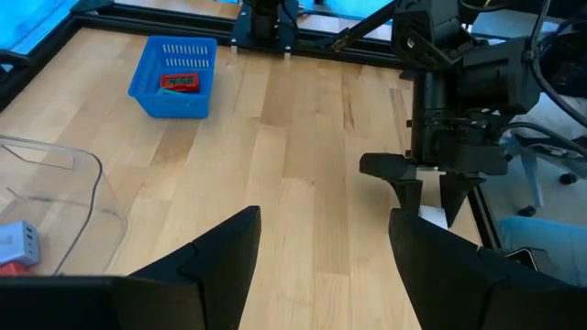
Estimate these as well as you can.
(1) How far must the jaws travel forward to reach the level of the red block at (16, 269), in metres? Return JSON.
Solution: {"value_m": 0.147}
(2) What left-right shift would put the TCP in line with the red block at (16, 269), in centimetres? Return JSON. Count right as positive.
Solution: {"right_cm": -29.2}
